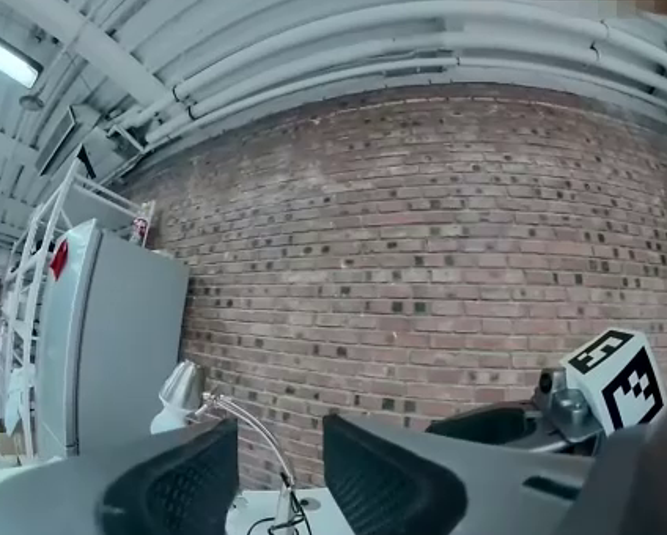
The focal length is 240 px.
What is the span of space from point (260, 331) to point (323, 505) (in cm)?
71.4

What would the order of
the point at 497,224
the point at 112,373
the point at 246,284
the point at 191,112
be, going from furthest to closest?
1. the point at 191,112
2. the point at 246,284
3. the point at 497,224
4. the point at 112,373

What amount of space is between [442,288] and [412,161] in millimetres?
591

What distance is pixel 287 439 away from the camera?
807mm

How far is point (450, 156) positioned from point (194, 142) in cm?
176.4

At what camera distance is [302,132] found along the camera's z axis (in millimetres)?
1295

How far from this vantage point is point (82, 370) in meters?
0.500

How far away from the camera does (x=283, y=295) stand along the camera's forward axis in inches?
39.90

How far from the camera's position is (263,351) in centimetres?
95.1

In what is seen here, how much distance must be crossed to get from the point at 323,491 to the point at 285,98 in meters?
1.995

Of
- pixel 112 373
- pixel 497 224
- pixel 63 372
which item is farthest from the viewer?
pixel 497 224

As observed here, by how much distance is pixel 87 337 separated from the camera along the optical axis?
21.37 inches

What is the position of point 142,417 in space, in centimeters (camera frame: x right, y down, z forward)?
(-82.7, 65.8, 70.1)

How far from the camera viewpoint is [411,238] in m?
0.964

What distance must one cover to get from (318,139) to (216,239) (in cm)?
78.4

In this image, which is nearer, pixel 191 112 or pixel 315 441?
pixel 315 441

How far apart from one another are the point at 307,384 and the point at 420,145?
46.48 inches

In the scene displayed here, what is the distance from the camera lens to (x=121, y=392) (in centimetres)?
63.7

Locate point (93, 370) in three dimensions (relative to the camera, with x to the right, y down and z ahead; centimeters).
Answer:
(-87.0, 35.9, 54.2)

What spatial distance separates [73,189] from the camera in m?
0.837

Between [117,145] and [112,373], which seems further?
[117,145]

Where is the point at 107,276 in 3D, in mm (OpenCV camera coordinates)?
(-846, 3, 656)
